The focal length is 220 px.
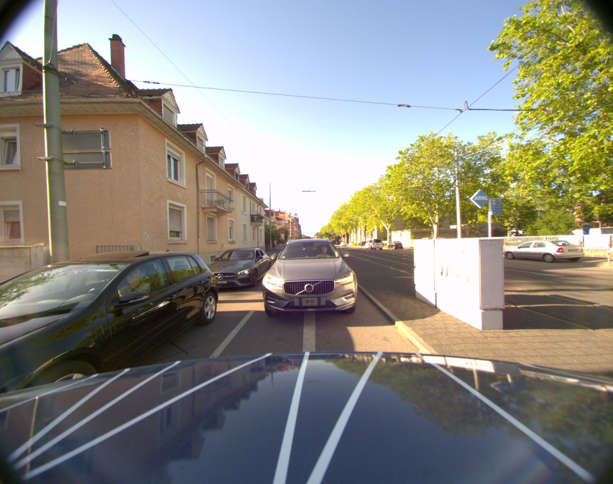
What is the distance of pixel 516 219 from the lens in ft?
136

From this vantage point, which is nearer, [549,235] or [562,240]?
[562,240]

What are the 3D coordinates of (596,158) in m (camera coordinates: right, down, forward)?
(15.51, -4.63, 11.56)

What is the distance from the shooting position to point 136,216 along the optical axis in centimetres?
923

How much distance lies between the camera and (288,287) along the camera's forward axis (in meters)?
3.84

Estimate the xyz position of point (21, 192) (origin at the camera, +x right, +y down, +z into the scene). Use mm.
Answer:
(-12242, -2196, 9210)

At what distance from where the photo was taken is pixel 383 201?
43.7m

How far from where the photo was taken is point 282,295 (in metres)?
3.84

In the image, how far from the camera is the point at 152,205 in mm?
10009

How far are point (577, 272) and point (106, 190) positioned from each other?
69.9 ft

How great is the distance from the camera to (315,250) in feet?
19.6

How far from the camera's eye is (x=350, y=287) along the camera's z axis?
4.17m

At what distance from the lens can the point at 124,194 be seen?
918cm

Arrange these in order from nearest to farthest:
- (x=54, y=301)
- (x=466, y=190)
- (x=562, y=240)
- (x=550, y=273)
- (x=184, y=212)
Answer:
(x=54, y=301)
(x=550, y=273)
(x=184, y=212)
(x=562, y=240)
(x=466, y=190)

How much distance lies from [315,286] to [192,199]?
12.5m

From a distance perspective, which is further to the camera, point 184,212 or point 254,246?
point 254,246

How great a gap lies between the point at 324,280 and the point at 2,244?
48.4 ft

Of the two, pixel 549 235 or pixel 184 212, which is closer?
pixel 184 212

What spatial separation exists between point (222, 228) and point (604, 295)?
763 inches

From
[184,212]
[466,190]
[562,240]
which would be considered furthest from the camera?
[466,190]

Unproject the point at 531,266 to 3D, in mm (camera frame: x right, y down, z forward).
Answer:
(12659, 1258, 12194)

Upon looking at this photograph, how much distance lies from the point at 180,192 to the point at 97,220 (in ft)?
12.9

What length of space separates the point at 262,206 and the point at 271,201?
5.92 metres
